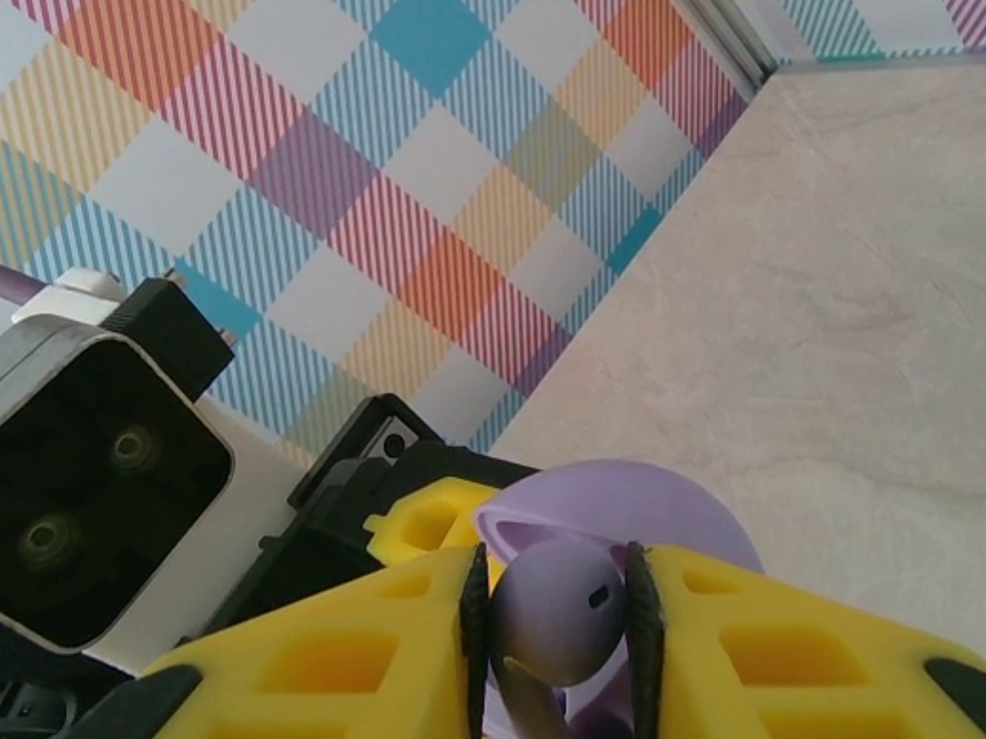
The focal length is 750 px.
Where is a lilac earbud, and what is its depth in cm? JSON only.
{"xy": [559, 595], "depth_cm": 8.5}
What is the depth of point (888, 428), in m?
0.474
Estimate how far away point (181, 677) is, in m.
0.061
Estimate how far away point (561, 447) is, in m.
0.687
